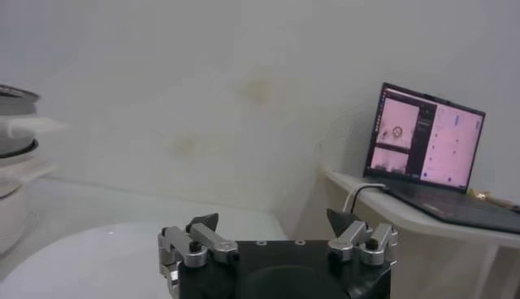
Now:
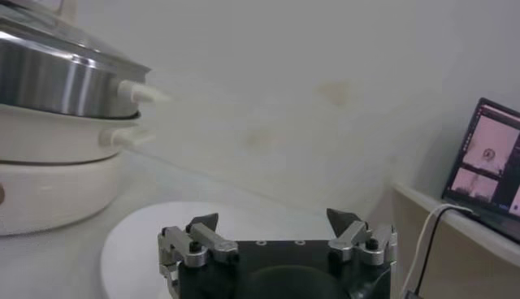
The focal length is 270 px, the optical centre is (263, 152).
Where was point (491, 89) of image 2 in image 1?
[393, 73]
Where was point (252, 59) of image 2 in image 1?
[167, 70]
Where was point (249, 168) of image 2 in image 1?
[183, 177]
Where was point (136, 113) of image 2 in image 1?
[32, 143]
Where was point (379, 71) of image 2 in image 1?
[293, 68]
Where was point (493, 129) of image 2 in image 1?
[397, 109]
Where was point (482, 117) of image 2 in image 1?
[387, 99]
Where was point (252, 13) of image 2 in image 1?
[159, 23]
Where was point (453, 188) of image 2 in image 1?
[372, 166]
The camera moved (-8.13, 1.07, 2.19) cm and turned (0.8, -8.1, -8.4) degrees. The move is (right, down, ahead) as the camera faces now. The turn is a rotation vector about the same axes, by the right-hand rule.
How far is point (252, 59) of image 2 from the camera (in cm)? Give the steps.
In image 1: (167, 70)
Lens distortion: small
With the camera's turn undone = (167, 70) rotated by (-0.8, 8.1, 8.4) degrees = (220, 67)
Shift in x = 220 - 252 = -32 px
Pixels from centre = 220 - 263 = -43 px
Depth = (focal length × move right - pixels from centre × move ahead) / shift = (270 × (-8.13) - (-43) × 2.19) / (-32) = (-2195.1 - (-94.17)) / (-32) = -2100.93 / (-32) = 65.7 cm
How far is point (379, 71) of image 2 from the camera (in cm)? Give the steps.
In image 1: (293, 68)
Lens distortion: small
With the camera's turn undone = (293, 68) rotated by (-0.8, 8.1, 8.4) degrees = (344, 78)
Shift in x = 344 - 379 = -35 px
Pixels from centre = 344 - 263 = 81 px
Depth = (focal length × move right - pixels from centre × move ahead) / shift = (270 × (-8.13) - 81 × 2.19) / (-35) = (-2195.1 - 177.39) / (-35) = -2372.49 / (-35) = 67.8 cm
